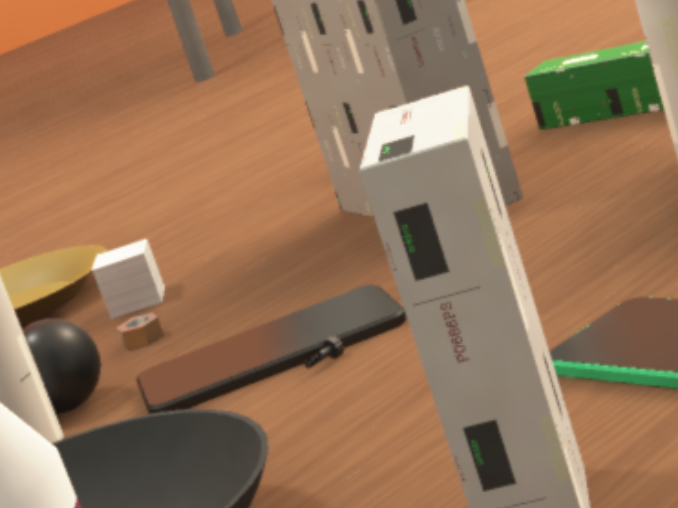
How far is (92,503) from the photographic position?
0.75 m

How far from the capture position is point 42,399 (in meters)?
0.86

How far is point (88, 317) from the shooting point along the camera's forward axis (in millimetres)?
1122

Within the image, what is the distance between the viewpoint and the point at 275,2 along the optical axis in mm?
1132

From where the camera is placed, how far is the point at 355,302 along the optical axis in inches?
36.62

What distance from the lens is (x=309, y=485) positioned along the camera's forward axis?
2.364ft
